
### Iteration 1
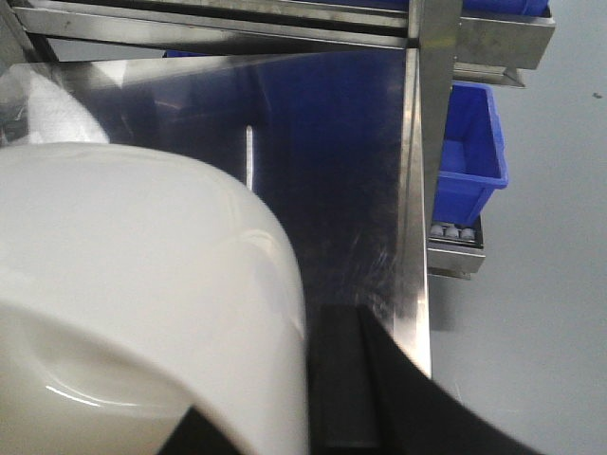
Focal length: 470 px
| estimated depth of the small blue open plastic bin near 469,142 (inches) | 44.0 |
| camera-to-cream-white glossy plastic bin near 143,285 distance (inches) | 3.1 |

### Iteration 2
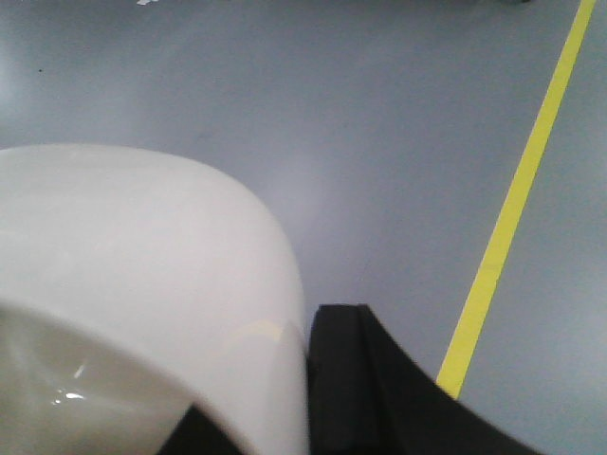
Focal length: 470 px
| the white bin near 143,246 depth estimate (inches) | 4.3 |
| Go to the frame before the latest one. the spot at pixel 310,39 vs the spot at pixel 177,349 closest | spot at pixel 177,349 |

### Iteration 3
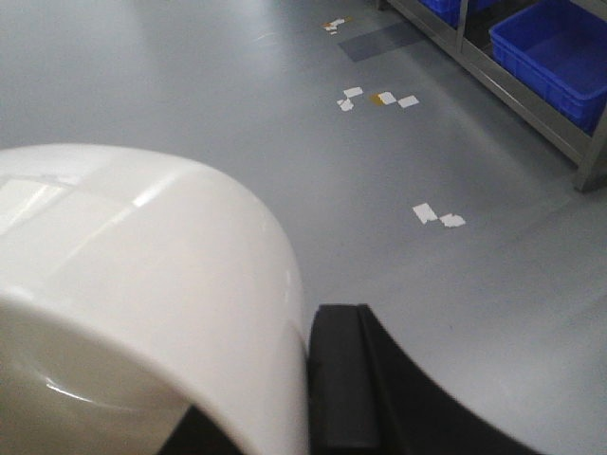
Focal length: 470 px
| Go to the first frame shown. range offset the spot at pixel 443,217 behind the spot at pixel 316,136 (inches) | 20.8 |

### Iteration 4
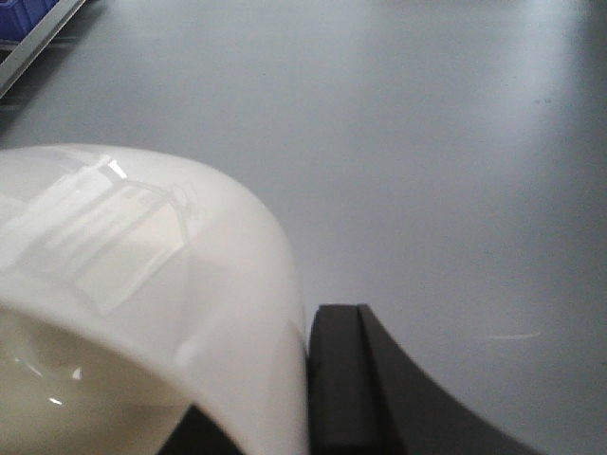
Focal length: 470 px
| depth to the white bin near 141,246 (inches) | 3.5 |

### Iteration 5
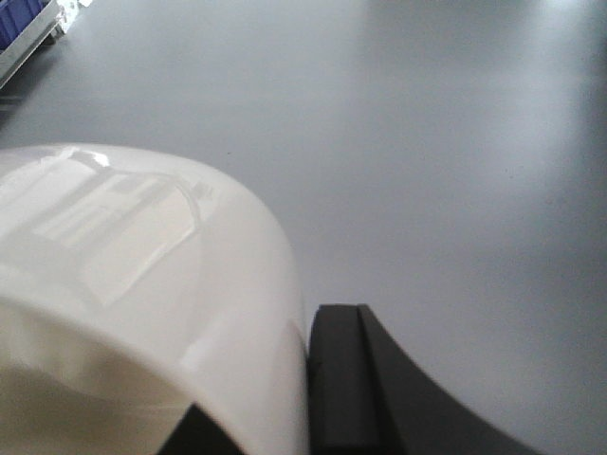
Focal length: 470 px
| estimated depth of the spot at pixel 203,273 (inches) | 3.7 |
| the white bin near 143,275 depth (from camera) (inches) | 3.4 |
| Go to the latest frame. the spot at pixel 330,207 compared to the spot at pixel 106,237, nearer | spot at pixel 106,237 |
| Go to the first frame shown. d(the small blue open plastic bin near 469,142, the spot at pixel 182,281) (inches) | 44.3 |
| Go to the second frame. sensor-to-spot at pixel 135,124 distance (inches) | 70.9 |
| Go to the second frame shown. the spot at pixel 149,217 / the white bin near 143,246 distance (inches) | 0.4 |
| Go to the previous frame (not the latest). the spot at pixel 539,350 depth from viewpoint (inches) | 42.3 |
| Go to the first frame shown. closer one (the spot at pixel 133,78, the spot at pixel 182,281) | spot at pixel 182,281 |
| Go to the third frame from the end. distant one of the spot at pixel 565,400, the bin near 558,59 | bin near 558,59 |
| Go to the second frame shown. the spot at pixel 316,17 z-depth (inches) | 84.2 |
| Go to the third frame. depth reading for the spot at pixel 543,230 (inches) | 49.1 |
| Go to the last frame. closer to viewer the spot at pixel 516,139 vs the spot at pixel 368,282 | spot at pixel 368,282 |
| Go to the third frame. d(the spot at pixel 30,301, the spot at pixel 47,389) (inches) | 4.2 |
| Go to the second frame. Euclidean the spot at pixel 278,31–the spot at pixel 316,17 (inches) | 7.4 |
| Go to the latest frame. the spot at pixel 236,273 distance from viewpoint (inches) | 3.9 |
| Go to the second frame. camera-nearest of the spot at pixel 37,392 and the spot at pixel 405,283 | spot at pixel 37,392 |
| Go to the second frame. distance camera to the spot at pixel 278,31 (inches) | 82.9 |
